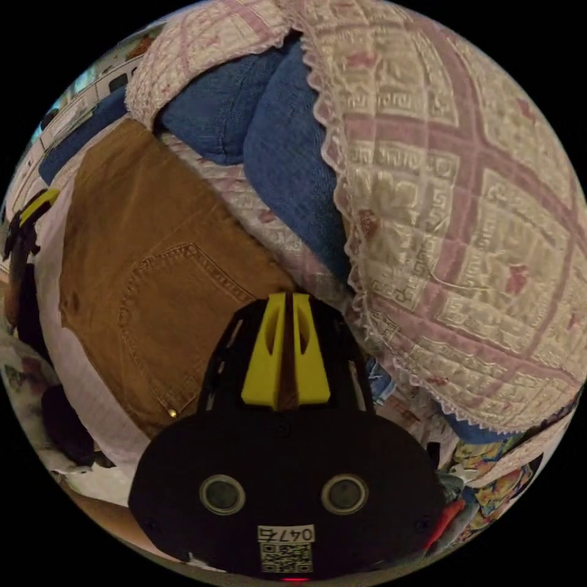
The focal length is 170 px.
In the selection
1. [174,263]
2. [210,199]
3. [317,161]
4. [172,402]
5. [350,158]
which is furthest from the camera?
[210,199]

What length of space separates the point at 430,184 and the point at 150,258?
1.171ft

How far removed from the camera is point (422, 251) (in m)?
0.124

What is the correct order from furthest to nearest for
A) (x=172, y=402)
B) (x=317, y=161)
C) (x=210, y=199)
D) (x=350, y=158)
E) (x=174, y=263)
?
(x=210, y=199) → (x=174, y=263) → (x=172, y=402) → (x=317, y=161) → (x=350, y=158)

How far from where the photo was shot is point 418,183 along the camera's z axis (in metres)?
0.097

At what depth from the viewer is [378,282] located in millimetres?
171

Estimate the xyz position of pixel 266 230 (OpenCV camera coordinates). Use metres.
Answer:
(-0.051, -0.121, 0.292)

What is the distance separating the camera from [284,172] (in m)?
0.177

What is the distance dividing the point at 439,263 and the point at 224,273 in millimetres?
264

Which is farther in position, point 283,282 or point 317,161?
point 283,282

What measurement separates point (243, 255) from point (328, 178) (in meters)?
0.169

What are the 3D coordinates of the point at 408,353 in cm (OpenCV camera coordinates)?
(15.8, 7.6, 20.3)

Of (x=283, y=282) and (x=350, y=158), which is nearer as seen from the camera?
(x=350, y=158)

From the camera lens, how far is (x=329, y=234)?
0.188m

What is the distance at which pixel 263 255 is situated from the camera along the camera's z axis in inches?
10.60

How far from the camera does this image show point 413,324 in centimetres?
16.9

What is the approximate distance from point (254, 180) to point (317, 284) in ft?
0.691

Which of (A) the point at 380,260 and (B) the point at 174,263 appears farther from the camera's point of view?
(B) the point at 174,263

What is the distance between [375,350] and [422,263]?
0.191 m

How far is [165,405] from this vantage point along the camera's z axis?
174 millimetres

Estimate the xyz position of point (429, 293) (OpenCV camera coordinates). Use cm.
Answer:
(13.0, -0.5, 13.8)

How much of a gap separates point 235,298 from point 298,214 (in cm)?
14.4

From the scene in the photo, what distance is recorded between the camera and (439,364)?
0.167 m
